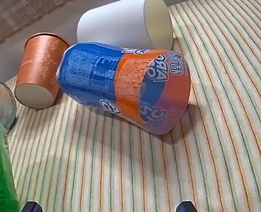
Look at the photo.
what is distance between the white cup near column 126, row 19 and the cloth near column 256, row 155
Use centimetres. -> Around 17.1 cm.
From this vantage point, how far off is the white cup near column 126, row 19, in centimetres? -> Around 24.0 cm.
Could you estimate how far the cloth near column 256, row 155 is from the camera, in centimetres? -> Around 15.8 cm.
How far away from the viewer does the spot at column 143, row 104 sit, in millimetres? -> Around 170 mm.
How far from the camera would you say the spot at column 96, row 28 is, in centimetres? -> Around 26.2 cm.
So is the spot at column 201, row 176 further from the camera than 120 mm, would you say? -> Yes.
